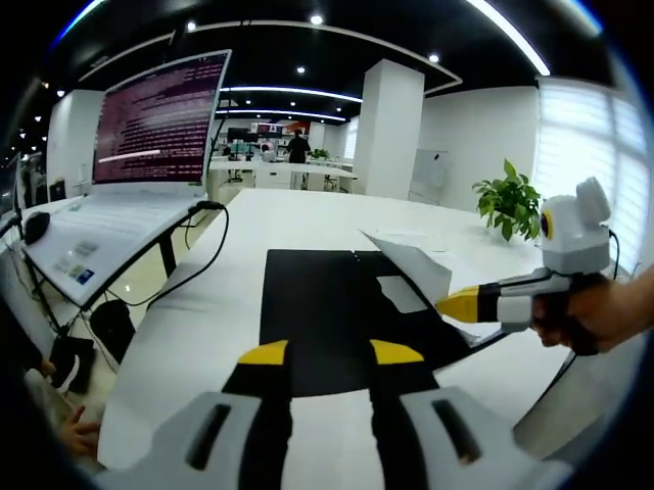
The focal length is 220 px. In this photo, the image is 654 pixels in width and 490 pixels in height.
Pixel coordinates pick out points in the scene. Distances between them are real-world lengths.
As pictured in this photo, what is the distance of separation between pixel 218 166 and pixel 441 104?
3804 mm

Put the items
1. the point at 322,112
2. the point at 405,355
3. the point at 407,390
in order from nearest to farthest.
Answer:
the point at 407,390 < the point at 405,355 < the point at 322,112

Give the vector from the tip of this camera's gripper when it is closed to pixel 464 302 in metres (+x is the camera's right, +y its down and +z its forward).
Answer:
(0.112, -0.009, 0.038)

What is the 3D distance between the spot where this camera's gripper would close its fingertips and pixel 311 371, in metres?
0.11

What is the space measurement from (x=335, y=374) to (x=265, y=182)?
2300mm

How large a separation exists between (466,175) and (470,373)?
10.628ft

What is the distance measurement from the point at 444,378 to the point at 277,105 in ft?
23.56

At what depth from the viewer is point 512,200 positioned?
68.0cm

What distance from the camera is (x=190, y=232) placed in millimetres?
2205

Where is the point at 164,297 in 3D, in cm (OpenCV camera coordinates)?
(-25.1, 8.0, 24.8)

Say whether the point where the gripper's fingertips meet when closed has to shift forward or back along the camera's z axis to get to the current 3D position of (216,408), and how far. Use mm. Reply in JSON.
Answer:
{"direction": "back", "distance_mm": 71}

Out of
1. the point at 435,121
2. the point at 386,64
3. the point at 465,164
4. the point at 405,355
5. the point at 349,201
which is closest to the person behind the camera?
the point at 405,355

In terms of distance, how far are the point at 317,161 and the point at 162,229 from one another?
5164 mm

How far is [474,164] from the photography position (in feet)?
7.92

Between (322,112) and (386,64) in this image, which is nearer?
(386,64)

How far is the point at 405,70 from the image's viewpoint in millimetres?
2221

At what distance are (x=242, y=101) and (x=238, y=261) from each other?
265.16 inches

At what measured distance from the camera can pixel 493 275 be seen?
0.45m

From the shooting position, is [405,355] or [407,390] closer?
[407,390]

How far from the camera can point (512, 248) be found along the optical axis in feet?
2.34

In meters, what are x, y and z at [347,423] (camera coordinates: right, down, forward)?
(0.016, 0.161, 0.144)

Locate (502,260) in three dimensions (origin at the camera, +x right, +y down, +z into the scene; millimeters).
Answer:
(581, 54, 551)

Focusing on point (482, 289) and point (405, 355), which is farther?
point (482, 289)

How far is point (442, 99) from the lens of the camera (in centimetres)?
284.8

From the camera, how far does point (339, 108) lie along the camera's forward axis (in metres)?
5.84

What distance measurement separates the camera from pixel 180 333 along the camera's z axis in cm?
20.2

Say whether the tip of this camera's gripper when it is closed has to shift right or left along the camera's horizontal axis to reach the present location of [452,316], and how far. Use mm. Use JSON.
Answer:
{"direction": "right", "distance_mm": 108}
